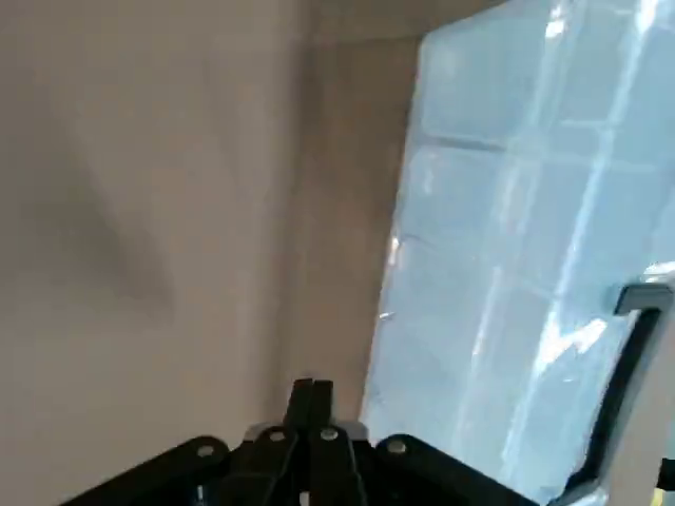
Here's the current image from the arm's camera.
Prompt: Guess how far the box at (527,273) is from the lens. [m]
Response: 0.177

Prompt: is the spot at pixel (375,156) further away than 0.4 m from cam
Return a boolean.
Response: false

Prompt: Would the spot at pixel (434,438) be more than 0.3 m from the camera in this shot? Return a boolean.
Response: false

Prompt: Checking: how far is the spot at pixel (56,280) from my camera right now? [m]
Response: 0.193

